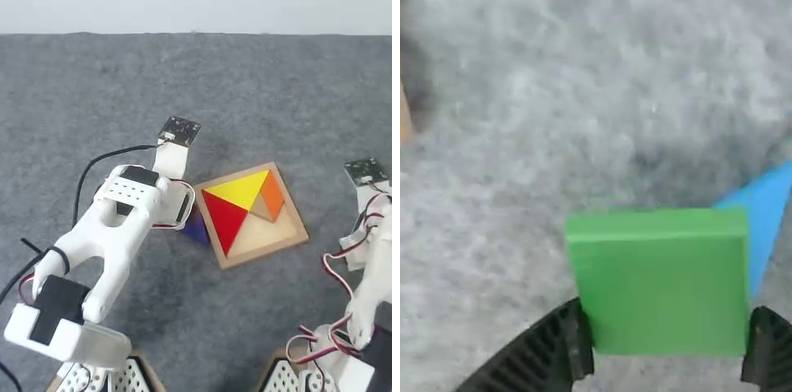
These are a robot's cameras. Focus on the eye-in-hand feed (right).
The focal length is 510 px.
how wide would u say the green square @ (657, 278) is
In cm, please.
3.6 centimeters
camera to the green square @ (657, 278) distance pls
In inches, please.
4.3 inches
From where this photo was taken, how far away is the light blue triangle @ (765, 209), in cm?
12.1 centimeters
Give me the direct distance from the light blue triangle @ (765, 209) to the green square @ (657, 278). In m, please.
0.032 meters
